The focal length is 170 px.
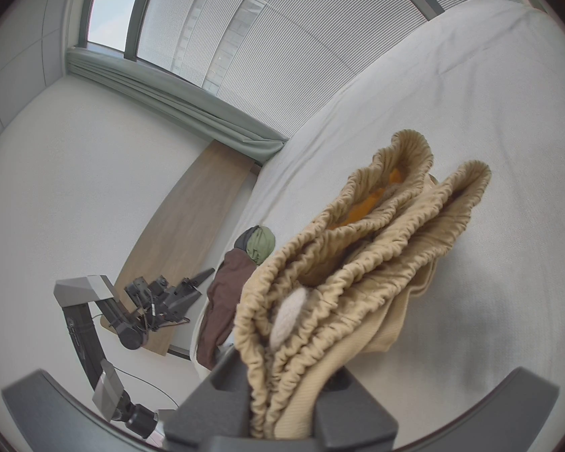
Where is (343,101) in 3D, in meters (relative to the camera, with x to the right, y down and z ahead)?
(0.270, -0.553, 0.661)

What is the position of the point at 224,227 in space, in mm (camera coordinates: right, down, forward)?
(-382, 7, 1108)

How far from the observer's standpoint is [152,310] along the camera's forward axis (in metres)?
0.285

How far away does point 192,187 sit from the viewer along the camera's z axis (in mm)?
1056

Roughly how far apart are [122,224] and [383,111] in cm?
126.7

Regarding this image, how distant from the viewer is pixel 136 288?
29.6 cm

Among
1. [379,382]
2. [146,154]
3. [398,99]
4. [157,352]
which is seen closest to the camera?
[379,382]

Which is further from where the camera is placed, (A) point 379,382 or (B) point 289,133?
(B) point 289,133

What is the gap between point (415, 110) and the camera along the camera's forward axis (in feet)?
0.855

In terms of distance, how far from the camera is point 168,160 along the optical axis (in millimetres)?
1054

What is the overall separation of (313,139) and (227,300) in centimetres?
69.1

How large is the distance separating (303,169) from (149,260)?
2.921 feet

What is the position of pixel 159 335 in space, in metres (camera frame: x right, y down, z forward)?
(-0.621, 0.547, 0.661)

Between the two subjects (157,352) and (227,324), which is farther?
(157,352)

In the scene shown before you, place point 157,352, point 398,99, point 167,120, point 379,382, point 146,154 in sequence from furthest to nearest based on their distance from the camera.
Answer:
point 167,120
point 146,154
point 157,352
point 398,99
point 379,382

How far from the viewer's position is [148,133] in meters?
1.024

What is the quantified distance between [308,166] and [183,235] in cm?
79.0

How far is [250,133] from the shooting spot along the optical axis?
1.181 m

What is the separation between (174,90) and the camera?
0.933 m

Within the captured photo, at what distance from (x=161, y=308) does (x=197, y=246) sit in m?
0.709

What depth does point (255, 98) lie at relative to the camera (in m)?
1.072

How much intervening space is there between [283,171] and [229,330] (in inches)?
27.04

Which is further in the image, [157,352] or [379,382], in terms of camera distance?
[157,352]
